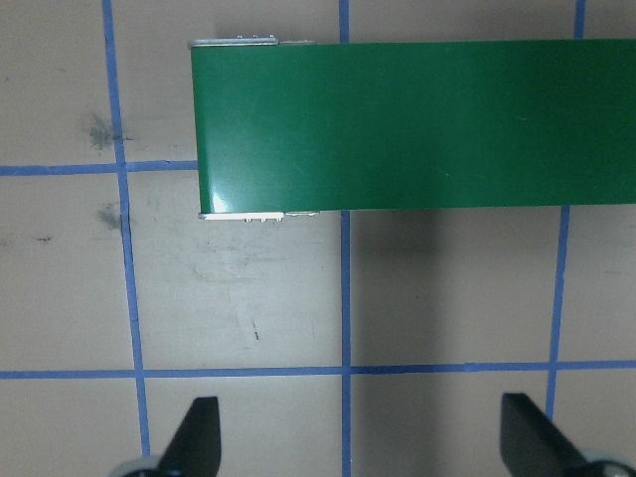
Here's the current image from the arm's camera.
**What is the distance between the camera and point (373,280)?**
0.518 m

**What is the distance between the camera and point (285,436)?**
0.550 m

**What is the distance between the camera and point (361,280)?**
0.518 m

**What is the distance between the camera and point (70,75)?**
0.479 m

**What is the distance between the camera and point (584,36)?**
0.475 m

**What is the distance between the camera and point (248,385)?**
0.539 m

